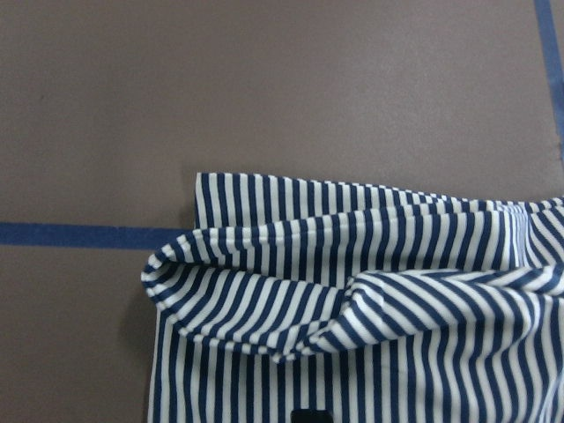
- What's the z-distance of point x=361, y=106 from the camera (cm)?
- About 20.4 centimetres from the camera.
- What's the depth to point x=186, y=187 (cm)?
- 19.0 centimetres.
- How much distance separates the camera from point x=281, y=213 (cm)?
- Point x=281, y=213 sits about 18.2 centimetres away.
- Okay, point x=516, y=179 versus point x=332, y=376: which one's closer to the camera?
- That would be point x=332, y=376.
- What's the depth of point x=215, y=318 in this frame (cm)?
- Roughly 17.0 centimetres from the viewpoint.
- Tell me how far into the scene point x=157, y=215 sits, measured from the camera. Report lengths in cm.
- Maybe 18.6 centimetres.
